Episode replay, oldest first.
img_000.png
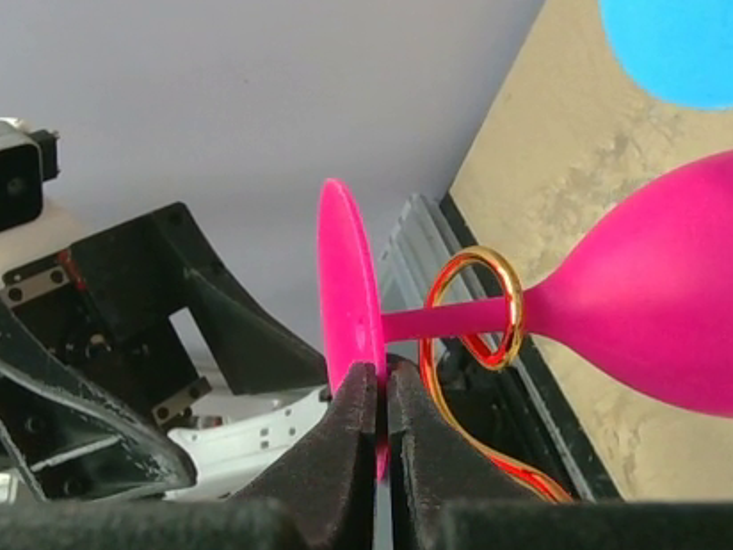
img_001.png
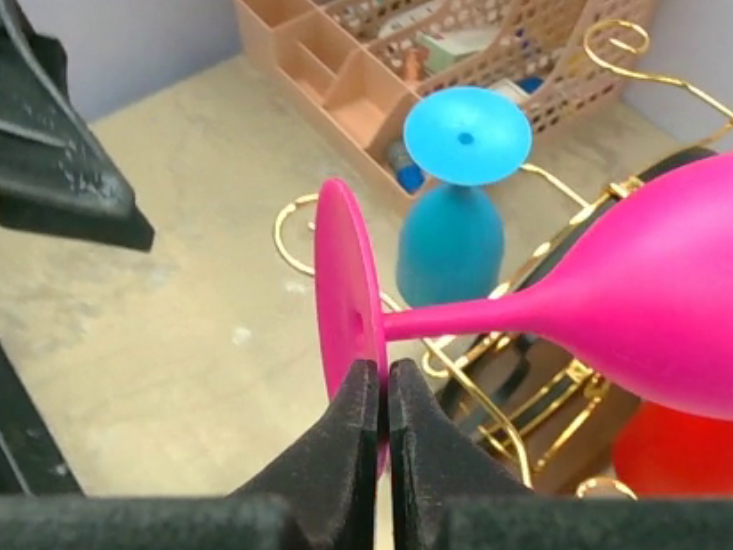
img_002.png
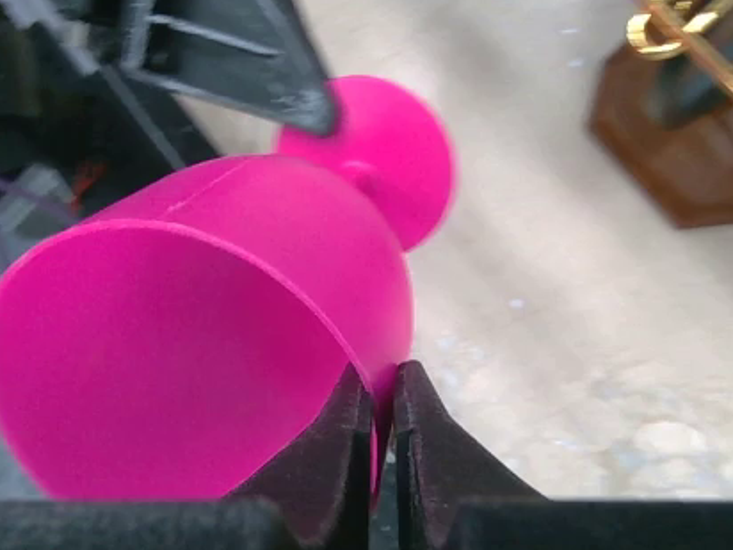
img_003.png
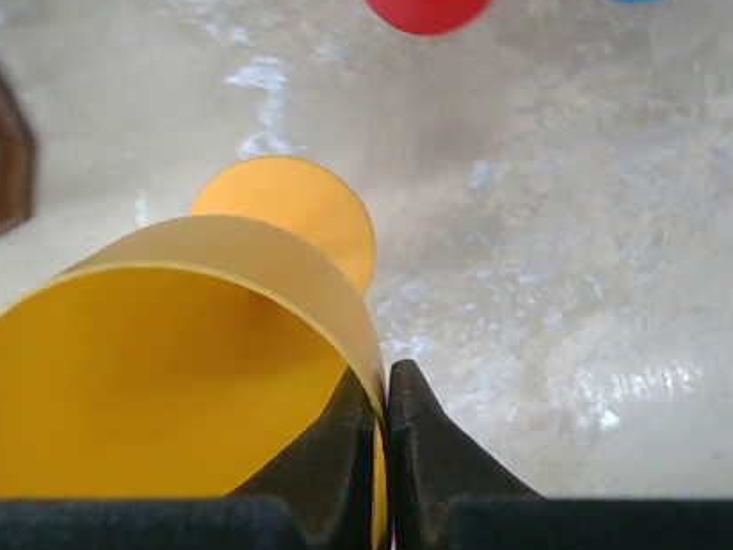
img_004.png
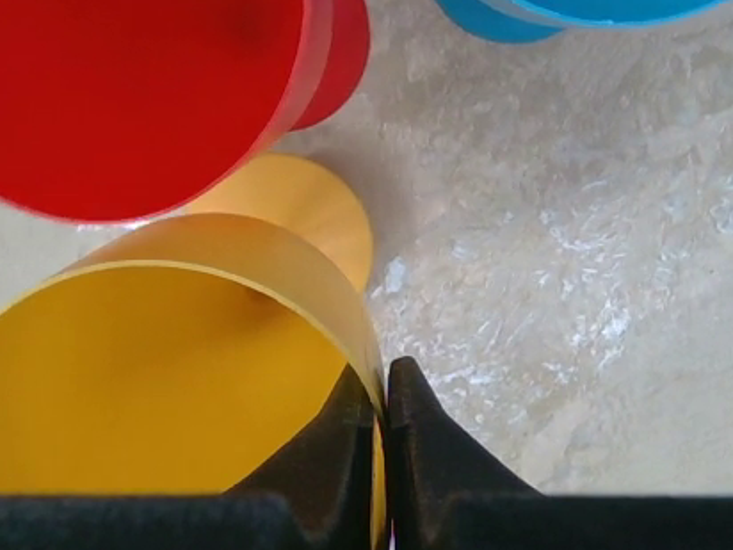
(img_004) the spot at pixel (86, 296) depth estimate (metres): 0.142
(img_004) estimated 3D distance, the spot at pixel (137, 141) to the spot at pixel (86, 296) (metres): 0.048
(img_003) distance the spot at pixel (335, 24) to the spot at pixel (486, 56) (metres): 0.079
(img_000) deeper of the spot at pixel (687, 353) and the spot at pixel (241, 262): spot at pixel (241, 262)
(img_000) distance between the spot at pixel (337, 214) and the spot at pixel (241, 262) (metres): 0.636
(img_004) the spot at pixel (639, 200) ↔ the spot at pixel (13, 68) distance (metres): 0.228
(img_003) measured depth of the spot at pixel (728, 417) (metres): 0.362
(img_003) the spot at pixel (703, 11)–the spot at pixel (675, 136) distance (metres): 0.059
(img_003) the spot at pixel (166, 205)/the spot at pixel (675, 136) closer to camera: spot at pixel (675, 136)
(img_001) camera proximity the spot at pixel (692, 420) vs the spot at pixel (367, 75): spot at pixel (692, 420)
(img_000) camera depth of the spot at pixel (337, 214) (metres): 0.171
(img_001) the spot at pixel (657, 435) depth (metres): 0.416
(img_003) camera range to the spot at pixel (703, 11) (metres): 0.331
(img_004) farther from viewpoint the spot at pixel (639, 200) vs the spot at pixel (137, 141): spot at pixel (639, 200)
